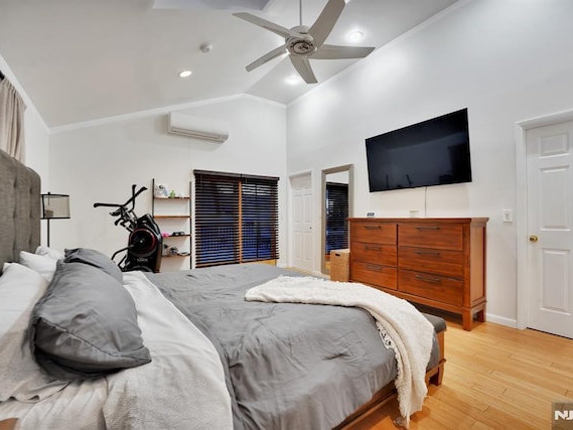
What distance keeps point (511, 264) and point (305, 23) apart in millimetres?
3588

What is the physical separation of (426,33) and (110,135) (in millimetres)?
4742

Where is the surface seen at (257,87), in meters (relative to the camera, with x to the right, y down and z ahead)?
(-0.54, -2.38, 5.29)

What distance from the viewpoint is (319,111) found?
517cm

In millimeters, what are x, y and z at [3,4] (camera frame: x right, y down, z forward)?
(-1829, -1361, 1877)

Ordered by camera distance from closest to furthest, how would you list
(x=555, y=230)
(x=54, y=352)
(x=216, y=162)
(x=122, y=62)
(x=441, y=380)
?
(x=54, y=352)
(x=441, y=380)
(x=555, y=230)
(x=122, y=62)
(x=216, y=162)

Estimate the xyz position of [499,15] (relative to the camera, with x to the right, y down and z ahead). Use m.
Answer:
(2.16, -2.01, 2.81)

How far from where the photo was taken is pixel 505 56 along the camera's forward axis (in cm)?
280

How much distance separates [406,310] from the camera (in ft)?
5.23

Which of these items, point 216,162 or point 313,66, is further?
point 216,162

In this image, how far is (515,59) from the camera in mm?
2729

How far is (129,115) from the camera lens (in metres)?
4.66

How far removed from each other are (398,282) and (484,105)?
213 centimetres

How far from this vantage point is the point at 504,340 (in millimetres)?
2460

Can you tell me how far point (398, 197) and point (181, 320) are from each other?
10.8 ft

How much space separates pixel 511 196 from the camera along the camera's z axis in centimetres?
277

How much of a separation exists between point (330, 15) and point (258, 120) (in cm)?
373

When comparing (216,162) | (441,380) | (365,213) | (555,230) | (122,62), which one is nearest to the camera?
(441,380)

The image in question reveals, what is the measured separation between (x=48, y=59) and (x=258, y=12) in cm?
209

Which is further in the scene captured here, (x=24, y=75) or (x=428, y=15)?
(x=428, y=15)

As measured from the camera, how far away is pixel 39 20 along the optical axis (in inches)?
82.7

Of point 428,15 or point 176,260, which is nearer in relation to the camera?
point 428,15

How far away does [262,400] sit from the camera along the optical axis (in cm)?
105
